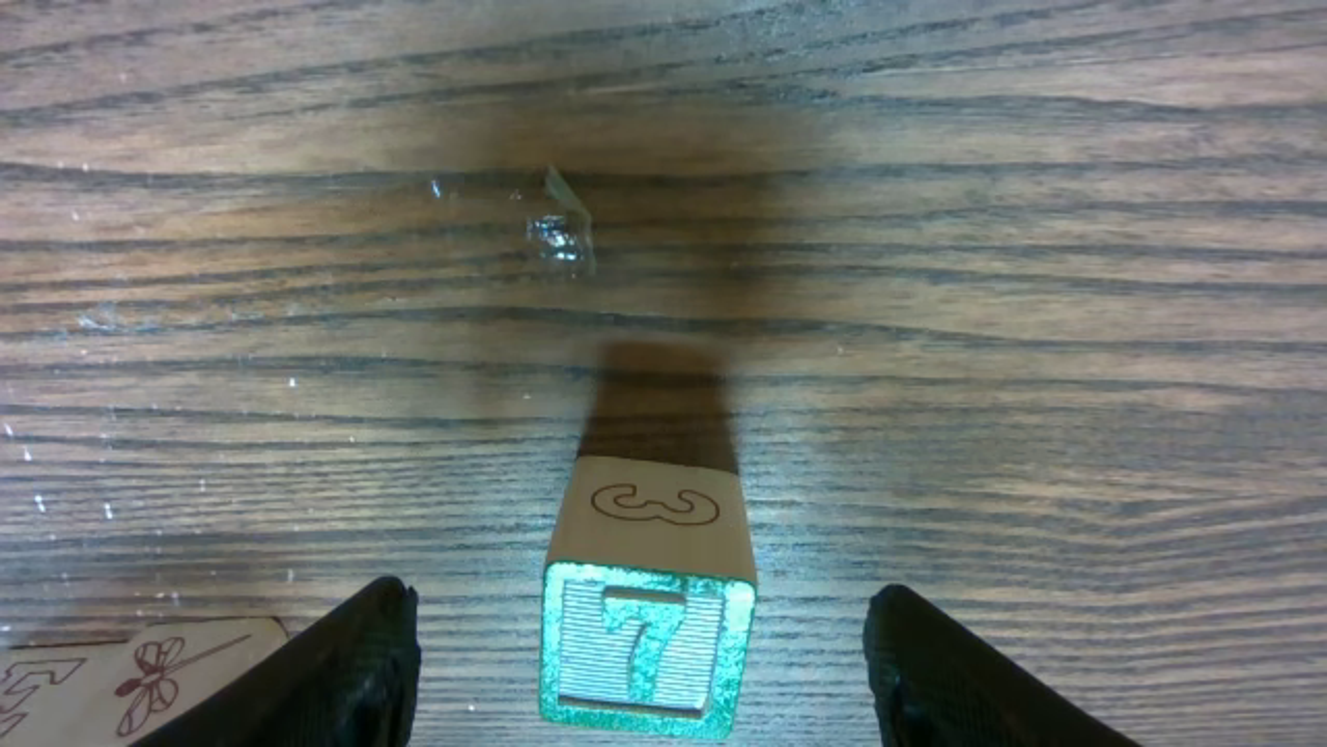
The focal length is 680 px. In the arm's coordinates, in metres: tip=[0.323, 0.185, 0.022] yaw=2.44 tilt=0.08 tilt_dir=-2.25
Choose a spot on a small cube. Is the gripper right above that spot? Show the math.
Small cube: at (652, 561)
Going straight down, the gripper lands at: (656, 618)
Gap right in the image: about -0.001 m
Gap up in the image: about 0.009 m
Image right, in the arm's axes = (cos(yaw), sin(yaw)) = (cos(2.44), sin(2.44)) = (-0.764, 0.645)
Image up, in the arm's axes = (-sin(yaw), cos(yaw)) = (-0.645, -0.764)
Move = gap right * image right + gap up * image up = -0.001 * (-0.764, 0.645) + 0.009 * (-0.645, -0.764) = (-0.005, -0.008) m
Target = tip + move = (0.323, 0.185) + (-0.005, -0.008) = (0.318, 0.177) m
Distance to move = sqrt((-0.005)^2 + (-0.008)^2) = 0.009 m
Lined up (within 0.02 m)? 0.009 < 0.02, so yes
